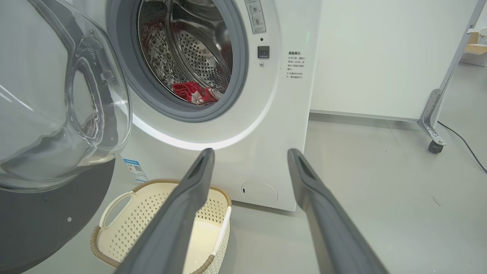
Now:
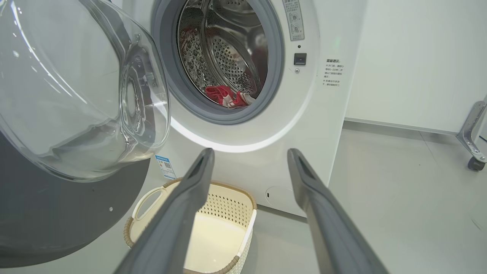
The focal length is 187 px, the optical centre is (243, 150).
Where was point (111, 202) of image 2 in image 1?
[71, 211]
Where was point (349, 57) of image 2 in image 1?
[310, 49]
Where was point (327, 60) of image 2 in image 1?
[289, 52]
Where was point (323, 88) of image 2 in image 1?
[288, 80]
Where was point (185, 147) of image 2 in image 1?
[155, 148]
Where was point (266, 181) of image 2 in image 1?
[241, 177]
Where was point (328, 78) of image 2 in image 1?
[291, 70]
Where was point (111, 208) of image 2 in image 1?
[69, 218]
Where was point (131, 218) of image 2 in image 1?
[98, 227]
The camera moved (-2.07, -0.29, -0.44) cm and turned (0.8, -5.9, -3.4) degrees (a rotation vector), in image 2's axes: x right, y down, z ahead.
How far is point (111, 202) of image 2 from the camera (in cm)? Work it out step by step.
Match in image 1: (71, 211)
Lens distortion: too large to triangulate
Depth by eye: about 28.0 cm
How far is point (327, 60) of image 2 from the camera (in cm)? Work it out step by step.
Match in image 1: (289, 52)
Lens distortion: small
With the camera's turn undone = (289, 52) rotated by (-0.8, 5.9, 3.4) degrees = (315, 56)
Disparity in x = 315 - 327 = -12 px
Pixels from centre = 315 - 243 = 72 px
Depth = (focal length * move right - pixels from centre * move ahead) / disparity = (187 * (-2.07) - 72 * (-0.44)) / (-12) = (-387.09 - (-31.68)) / (-12) = -355.41 / (-12) = 29.6 cm
